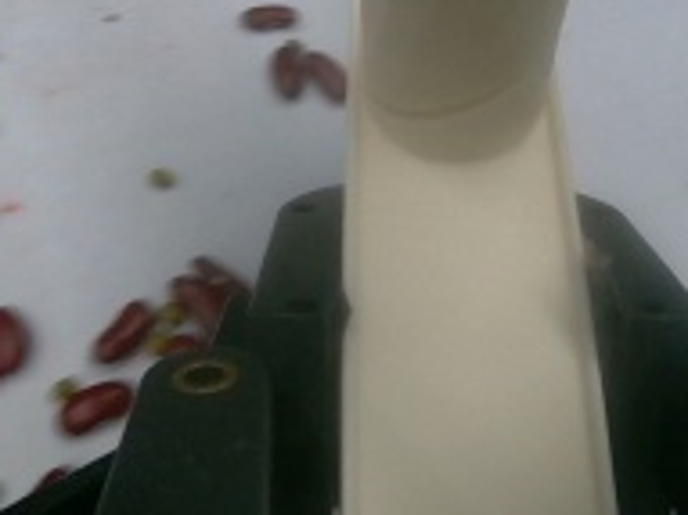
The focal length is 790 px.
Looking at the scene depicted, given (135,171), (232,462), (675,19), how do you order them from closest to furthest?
1. (232,462)
2. (135,171)
3. (675,19)

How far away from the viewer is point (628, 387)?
79mm

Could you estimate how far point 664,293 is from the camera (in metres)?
0.083

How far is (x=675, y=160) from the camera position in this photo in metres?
0.212

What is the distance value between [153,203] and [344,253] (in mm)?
97

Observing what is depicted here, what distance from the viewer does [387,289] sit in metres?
0.089

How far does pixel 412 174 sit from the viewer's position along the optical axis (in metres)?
0.098

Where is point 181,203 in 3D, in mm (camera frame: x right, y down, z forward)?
(-37, -12, 180)

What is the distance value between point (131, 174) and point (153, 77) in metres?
0.031

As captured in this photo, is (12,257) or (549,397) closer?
(549,397)

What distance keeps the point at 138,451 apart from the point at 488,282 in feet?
0.141

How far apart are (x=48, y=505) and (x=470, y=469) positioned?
0.127 feet

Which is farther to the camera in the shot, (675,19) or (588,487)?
(675,19)

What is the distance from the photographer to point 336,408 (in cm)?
8.3

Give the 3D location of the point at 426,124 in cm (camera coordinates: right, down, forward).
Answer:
(1.1, -1.8, 10.4)

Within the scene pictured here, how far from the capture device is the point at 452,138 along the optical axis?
0.101 meters

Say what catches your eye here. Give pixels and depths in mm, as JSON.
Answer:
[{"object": "handle", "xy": [480, 397], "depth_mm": 81}]

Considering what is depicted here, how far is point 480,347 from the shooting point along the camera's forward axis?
0.277 feet
